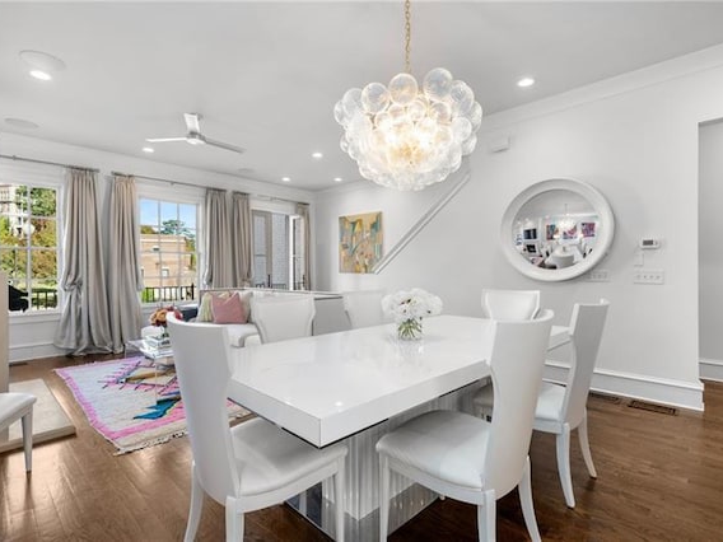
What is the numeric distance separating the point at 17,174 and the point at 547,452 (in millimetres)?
6285

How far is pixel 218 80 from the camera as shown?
10.4ft

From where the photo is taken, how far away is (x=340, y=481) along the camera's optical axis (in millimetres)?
1357

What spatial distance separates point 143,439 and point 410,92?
9.23 ft

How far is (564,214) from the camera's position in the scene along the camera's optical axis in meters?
3.52

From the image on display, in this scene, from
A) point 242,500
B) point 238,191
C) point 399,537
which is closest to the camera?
point 242,500

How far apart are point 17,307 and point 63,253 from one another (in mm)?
1511

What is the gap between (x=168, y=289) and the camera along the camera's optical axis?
5.75 metres

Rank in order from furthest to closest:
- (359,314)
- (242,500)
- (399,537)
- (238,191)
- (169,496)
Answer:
(238,191) → (359,314) → (169,496) → (399,537) → (242,500)

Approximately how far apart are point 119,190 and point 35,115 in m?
1.32

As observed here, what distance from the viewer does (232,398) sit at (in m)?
1.31

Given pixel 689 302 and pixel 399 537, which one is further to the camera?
pixel 689 302

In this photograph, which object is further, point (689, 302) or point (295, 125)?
point (295, 125)

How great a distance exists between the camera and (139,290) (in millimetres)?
5257

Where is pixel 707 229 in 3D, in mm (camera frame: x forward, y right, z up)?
(3777, 3555, 426)

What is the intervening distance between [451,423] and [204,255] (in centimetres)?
544

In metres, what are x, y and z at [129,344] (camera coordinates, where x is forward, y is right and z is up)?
(3.93, -2.52, -0.79)

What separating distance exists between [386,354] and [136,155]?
529 centimetres

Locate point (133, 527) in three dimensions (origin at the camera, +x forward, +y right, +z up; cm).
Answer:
(162, -102, -115)

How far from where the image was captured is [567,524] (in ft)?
5.37

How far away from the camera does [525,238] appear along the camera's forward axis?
3761mm

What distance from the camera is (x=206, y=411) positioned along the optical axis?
1.18 metres
